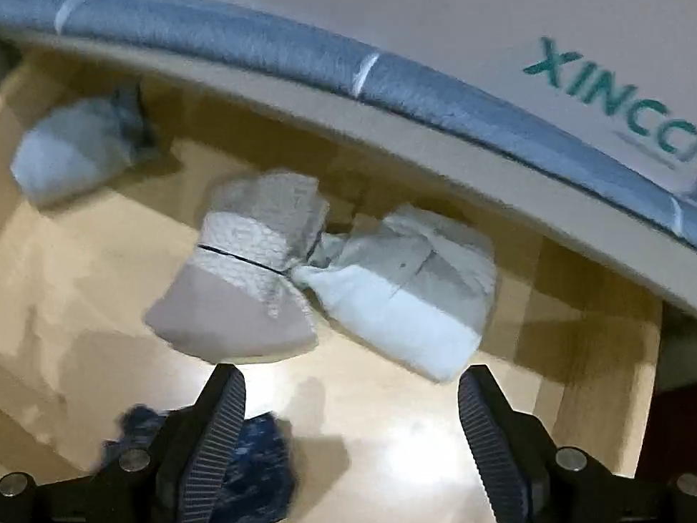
From the camera's view, can you rule out the beige roll at [239, 297] being to the left of the pale blue roll at [74, 157]? Answer in JSON.
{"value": "yes"}

Would 'it's to the left of the beige roll at [239, 297]' be a correct hint for locating the white roll at [411, 297] in this photo? Answer in JSON.
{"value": "no"}

Scanning the photo from top to bottom, do you reach the beige roll at [239, 297] before the pale blue roll at [74, 157]? Answer in JSON.
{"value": "no"}

If the pale blue roll at [74, 157] were pushed a little toward the right edge of the frame, would it get farther from the centre? Answer in JSON.
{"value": "no"}

